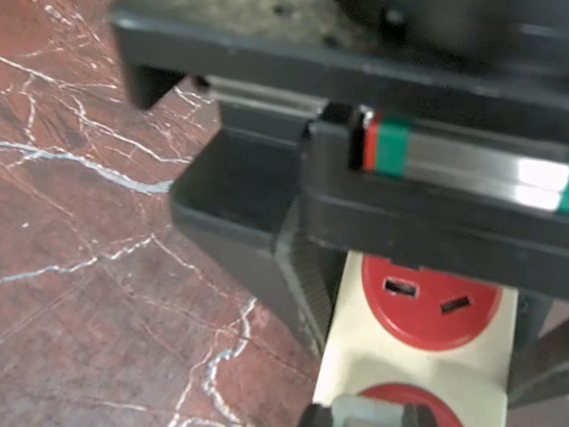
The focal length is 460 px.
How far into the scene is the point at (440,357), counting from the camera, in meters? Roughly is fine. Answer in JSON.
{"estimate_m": 0.11}
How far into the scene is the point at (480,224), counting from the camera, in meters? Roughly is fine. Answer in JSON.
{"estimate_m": 0.06}
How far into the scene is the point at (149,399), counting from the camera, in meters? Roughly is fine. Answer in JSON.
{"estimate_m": 0.14}
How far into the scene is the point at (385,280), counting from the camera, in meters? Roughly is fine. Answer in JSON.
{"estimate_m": 0.11}
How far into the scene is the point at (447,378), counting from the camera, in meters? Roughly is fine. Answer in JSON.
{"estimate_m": 0.10}
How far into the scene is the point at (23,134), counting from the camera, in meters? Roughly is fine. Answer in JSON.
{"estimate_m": 0.17}
